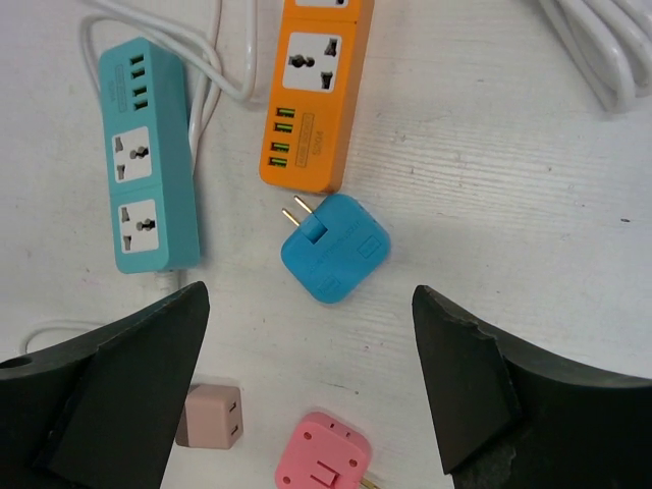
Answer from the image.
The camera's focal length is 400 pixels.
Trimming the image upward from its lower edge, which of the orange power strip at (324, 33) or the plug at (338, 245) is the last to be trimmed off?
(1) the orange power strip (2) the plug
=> (1)
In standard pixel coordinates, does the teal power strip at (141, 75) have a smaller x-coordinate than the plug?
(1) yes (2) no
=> (1)
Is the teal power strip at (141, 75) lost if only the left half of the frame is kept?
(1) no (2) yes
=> (1)
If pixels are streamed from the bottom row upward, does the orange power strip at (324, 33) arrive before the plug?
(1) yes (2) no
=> (2)
